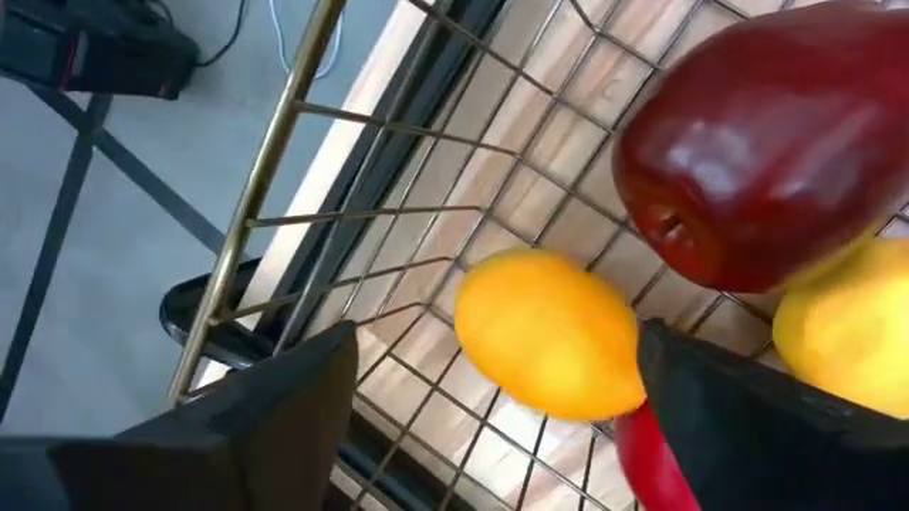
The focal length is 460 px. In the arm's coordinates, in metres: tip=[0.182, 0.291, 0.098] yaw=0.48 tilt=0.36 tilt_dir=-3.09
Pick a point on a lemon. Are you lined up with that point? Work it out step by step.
Lemon: at (852, 334)
Going straight down, the gripper lands at: (541, 282)
Offset right in the picture: about 0.095 m
Offset up in the picture: about -0.010 m
Picture right, in the arm's axes = (cos(yaw), sin(yaw)) = (cos(0.48), sin(0.48)) = (0.887, 0.462)
Picture up, in the arm's axes = (-sin(yaw), cos(yaw)) = (-0.462, 0.887)
Move = offset right * picture right + offset up * picture up = 0.095 * (0.887, 0.462) + (-0.010) * (-0.462, 0.887) = (0.089, 0.035) m
New position = tip + move = (0.182, 0.291) + (0.089, 0.035) = (0.271, 0.326) m
Length of the move = sqrt(0.089^2 + 0.035^2) = 0.096 m
Lined up (within 0.02 m)? 0.096 >= 0.02, so no
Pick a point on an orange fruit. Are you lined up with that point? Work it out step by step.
Orange fruit: at (547, 334)
Going straight down, the gripper lands at: (541, 282)
Offset right in the picture: about 0.004 m
Offset up in the picture: about -0.017 m
Picture right, in the arm's axes = (cos(yaw), sin(yaw)) = (cos(0.48), sin(0.48)) = (0.887, 0.462)
Picture up, in the arm's axes = (-sin(yaw), cos(yaw)) = (-0.462, 0.887)
Move = offset right * picture right + offset up * picture up = 0.004 * (0.887, 0.462) + (-0.017) * (-0.462, 0.887) = (0.011, -0.013) m
New position = tip + move = (0.182, 0.291) + (0.011, -0.013) = (0.193, 0.278) m
Length of the move = sqrt(0.011^2 + (-0.013)^2) = 0.017 m
Lined up (within 0.02 m)? 0.017 < 0.02, so yes
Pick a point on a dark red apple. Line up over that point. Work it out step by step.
Dark red apple: at (767, 142)
Going straight down, the gripper lands at: (541, 282)
Offset right in the picture: about 0.059 m
Offset up in the picture: about 0.046 m
Picture right, in the arm's axes = (cos(yaw), sin(yaw)) = (cos(0.48), sin(0.48)) = (0.887, 0.462)
Picture up, in the arm's axes = (-sin(yaw), cos(yaw)) = (-0.462, 0.887)
Move = offset right * picture right + offset up * picture up = 0.059 * (0.887, 0.462) + 0.046 * (-0.462, 0.887) = (0.031, 0.068) m
New position = tip + move = (0.182, 0.291) + (0.031, 0.068) = (0.213, 0.359) m
Length of the move = sqrt(0.031^2 + 0.068^2) = 0.075 m
Already lined up (within 0.02 m)? 0.075 >= 0.02, so no
